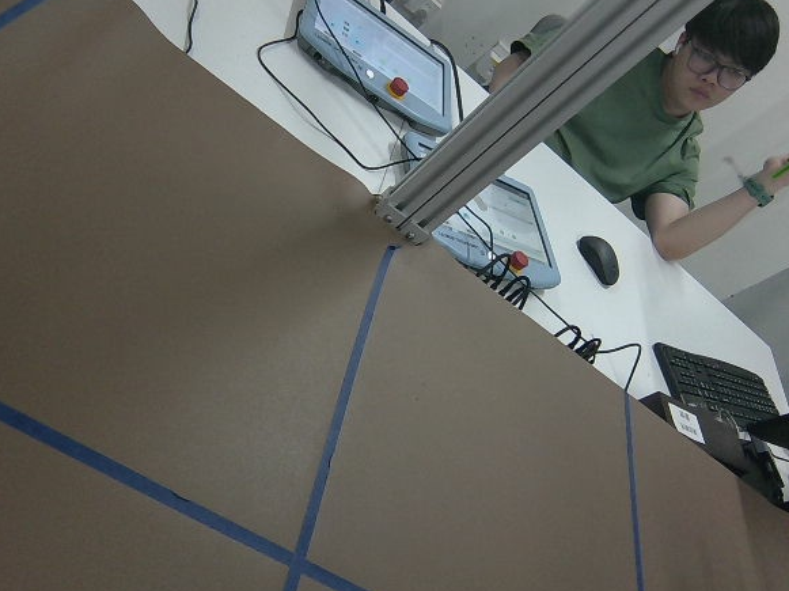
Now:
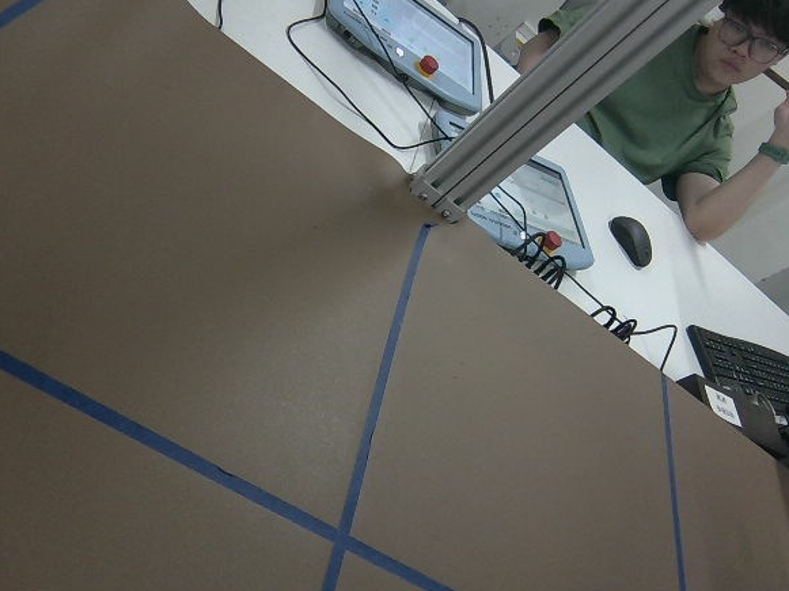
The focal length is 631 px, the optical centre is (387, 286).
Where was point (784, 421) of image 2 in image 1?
[748, 437]
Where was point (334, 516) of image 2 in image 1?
[291, 540]
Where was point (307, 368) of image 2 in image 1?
[267, 391]
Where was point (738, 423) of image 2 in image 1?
[700, 440]
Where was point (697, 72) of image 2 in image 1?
[664, 95]
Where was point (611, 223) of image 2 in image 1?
[579, 242]
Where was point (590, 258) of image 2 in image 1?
[556, 278]
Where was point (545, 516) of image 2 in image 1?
[504, 537]
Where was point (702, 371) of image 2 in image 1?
[667, 389]
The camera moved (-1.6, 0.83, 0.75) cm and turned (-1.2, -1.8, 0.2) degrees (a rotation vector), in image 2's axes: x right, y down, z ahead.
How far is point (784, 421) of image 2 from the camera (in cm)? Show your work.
In image 1: (748, 437)
Lens distortion: small
Corrected for the turn = (748, 437) rotated by (1.2, 1.8, -0.2) degrees = (773, 424)
Parallax in x = 773 - 784 = -11 px
Pixels from centre = 773 - 387 = 386 px
Depth = (focal length * move right - pixels from centre * move ahead) / parallax = (631 * (-1.6) - 386 * 0.75) / (-11) = (-1009.6 - 289.5) / (-11) = -1299.1 / (-11) = 118.1 cm
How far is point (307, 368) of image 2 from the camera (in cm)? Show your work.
In image 1: (267, 391)
Lens distortion: small
Corrected for the turn = (267, 391) rotated by (1.2, 1.8, -0.2) degrees = (288, 377)
Parallax in x = 288 - 307 = -19 px
Pixels from centre = 288 - 387 = -99 px
Depth = (focal length * move right - pixels from centre * move ahead) / parallax = (631 * (-1.6) - (-99) * 0.75) / (-19) = (-1009.6 - (-74.25)) / (-19) = -935.35 / (-19) = 49.2 cm
